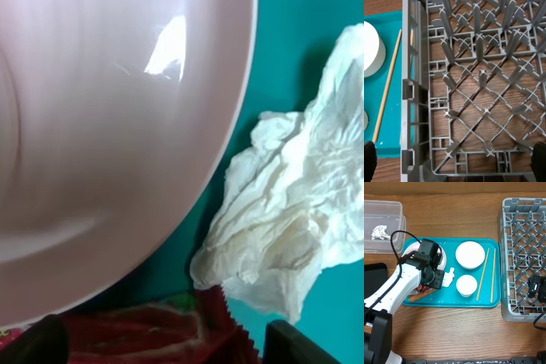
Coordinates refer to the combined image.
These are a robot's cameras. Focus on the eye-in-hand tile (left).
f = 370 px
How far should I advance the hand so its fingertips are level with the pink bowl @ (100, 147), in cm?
approximately 4.5 centimetres

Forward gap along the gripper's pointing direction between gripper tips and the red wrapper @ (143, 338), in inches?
approximately 0.4 inches

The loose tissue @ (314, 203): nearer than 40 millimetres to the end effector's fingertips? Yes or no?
no

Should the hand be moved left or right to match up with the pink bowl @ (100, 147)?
left

